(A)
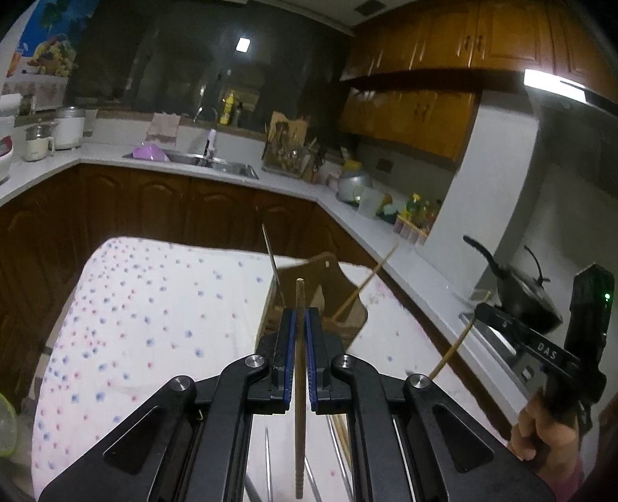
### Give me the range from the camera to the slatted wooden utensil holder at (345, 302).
I'd say 0.4 meters.

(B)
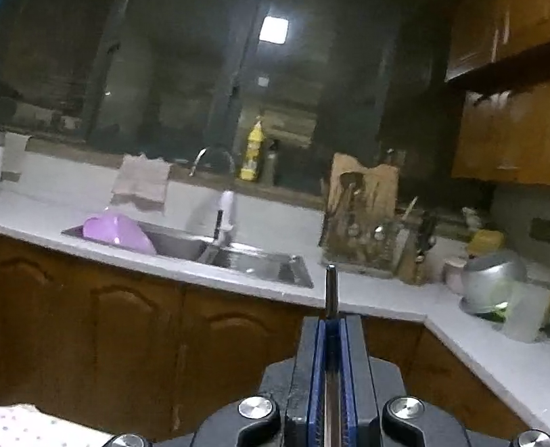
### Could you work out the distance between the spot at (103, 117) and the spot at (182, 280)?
About 1.1 meters, straight-line.

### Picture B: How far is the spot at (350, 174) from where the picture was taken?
About 1.5 meters from the camera.

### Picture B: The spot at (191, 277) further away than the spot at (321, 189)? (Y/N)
N

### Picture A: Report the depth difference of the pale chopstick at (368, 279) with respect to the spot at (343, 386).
It's 0.3 meters deeper.

